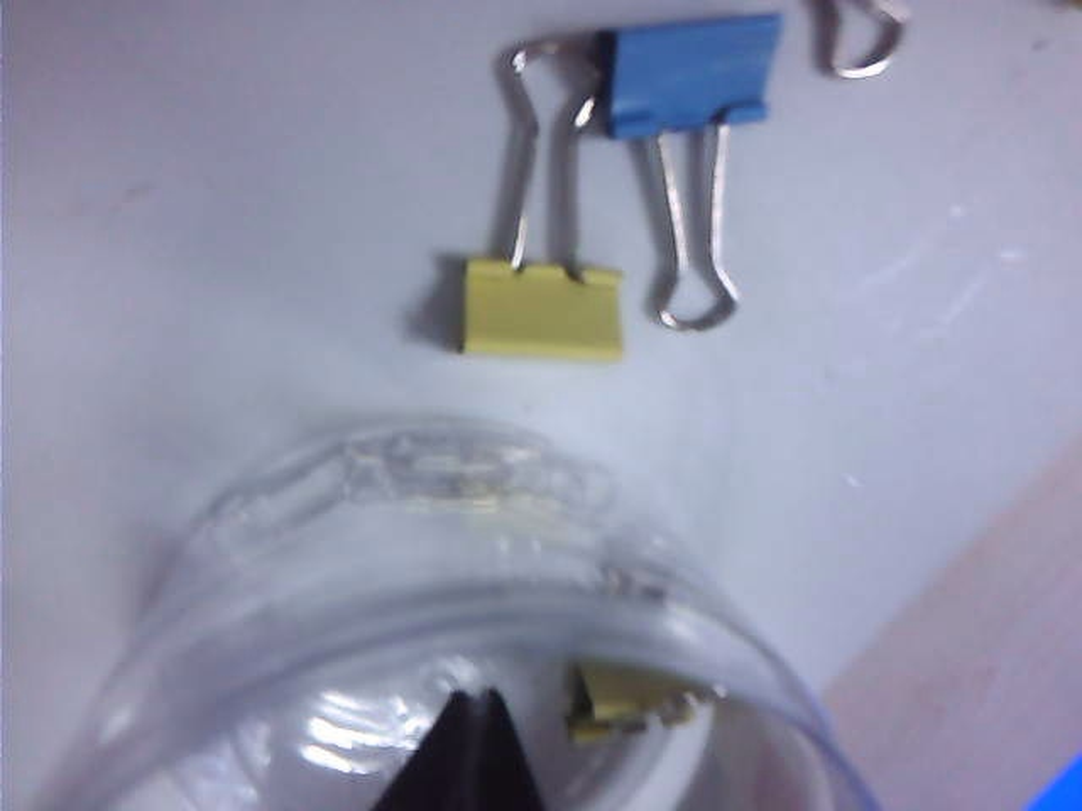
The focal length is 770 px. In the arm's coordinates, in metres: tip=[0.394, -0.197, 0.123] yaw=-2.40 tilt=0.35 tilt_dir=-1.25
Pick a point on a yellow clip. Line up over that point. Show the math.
Yellow clip: pixel (531, 311)
Going straight down, the gripper lands at: (468, 576)
Offset right in the image ≈ 0.009 m
Offset up in the image ≈ 0.048 m
Image right, in the arm's axes = (cos(yaw), sin(yaw)) = (cos(-2.40), sin(-2.40)) = (-0.737, -0.675)
Image up, in the arm's axes = (-sin(yaw), cos(yaw)) = (0.675, -0.737)
Move = offset right × image right + offset up × image up = 0.009 × (-0.737, -0.675) + 0.048 × (0.675, -0.737) = (0.026, -0.041) m
Goal = tip + move = (0.394, -0.197) + (0.026, -0.041) = (0.420, -0.238) m
Distance to move = √(0.026² + (-0.041)²) = 0.049 m
Lined up before the move (within 0.02 m)? 0.049 ≥ 0.02, so no
